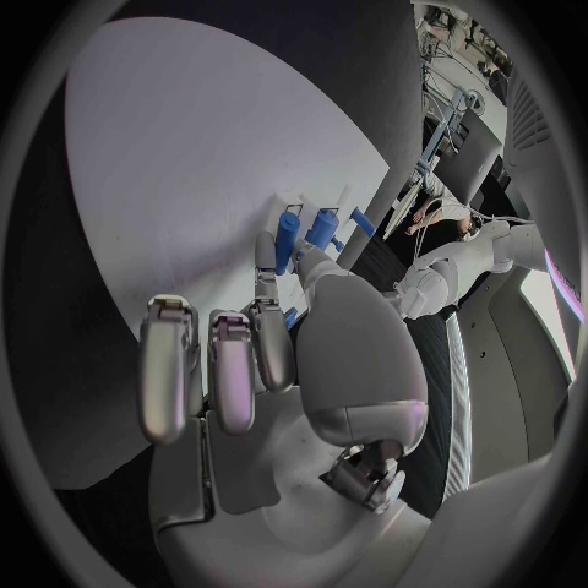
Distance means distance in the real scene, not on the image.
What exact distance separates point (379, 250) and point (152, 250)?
8.328 feet

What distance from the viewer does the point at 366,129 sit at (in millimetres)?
135

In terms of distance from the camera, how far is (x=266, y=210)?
11.6cm

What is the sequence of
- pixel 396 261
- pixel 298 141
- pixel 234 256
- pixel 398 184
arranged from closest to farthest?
pixel 298 141
pixel 234 256
pixel 398 184
pixel 396 261

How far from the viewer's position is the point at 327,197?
6.57 inches

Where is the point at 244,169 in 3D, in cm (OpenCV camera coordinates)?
(-2.5, -5.6, 8.1)

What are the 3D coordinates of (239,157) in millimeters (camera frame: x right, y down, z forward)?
(-26, -58, 74)

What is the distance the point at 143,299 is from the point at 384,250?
269.3 centimetres

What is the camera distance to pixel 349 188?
0.19 meters

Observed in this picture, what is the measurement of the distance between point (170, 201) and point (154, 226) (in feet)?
0.04

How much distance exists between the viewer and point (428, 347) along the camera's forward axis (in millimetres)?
1586

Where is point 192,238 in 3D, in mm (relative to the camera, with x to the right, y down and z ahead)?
(-56, -26, 84)

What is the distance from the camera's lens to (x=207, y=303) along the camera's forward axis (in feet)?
0.43

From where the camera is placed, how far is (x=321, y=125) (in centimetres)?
9.5

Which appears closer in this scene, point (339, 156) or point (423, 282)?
point (339, 156)

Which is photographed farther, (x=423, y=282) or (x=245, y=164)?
(x=423, y=282)

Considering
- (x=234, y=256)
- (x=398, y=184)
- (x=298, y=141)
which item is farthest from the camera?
(x=398, y=184)

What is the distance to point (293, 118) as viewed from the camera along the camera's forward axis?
0.256ft

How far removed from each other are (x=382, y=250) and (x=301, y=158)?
2.56 m

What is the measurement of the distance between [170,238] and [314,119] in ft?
0.35

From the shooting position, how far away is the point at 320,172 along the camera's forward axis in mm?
130

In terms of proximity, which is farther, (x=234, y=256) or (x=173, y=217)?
(x=234, y=256)
